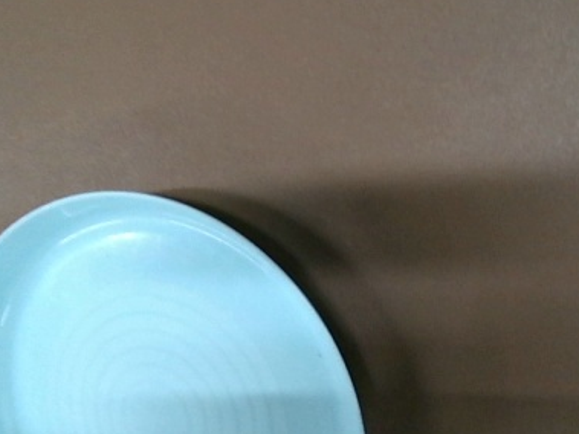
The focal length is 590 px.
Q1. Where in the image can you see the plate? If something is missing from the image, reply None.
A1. column 156, row 365

